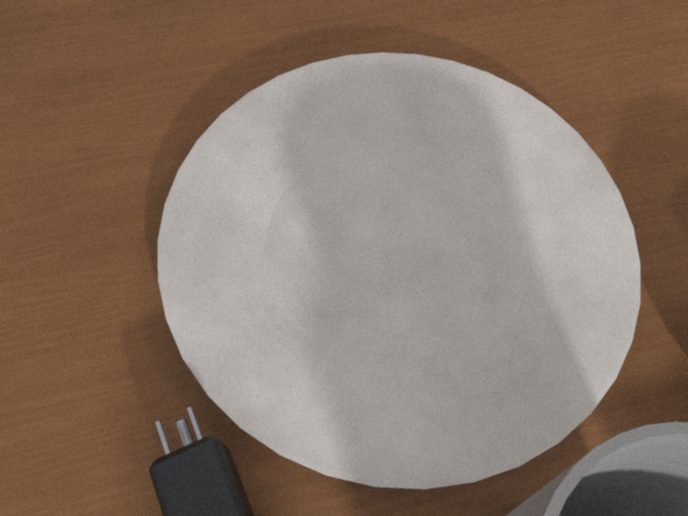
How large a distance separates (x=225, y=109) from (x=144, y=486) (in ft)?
0.637

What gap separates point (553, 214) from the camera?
0.300 metres

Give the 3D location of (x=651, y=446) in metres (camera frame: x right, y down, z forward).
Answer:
(0.082, 0.050, 0.163)

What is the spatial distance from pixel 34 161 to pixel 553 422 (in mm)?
279

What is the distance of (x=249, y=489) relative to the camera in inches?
9.84

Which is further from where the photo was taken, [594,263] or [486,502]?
[594,263]

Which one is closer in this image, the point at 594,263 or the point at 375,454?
the point at 375,454

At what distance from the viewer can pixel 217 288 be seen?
0.275 metres

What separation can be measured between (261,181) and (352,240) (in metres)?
0.055

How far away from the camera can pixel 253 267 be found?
0.286 meters

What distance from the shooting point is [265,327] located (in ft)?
0.891

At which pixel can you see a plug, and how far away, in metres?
(198, 476), 0.216 metres

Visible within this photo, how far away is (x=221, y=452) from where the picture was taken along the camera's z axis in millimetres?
222

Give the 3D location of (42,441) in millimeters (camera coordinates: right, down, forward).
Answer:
(-126, 77, 255)

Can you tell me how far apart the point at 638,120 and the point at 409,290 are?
0.170 metres

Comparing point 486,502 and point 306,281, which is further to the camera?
point 306,281

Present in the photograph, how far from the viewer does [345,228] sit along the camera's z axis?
29.9 cm

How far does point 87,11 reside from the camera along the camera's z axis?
0.360m
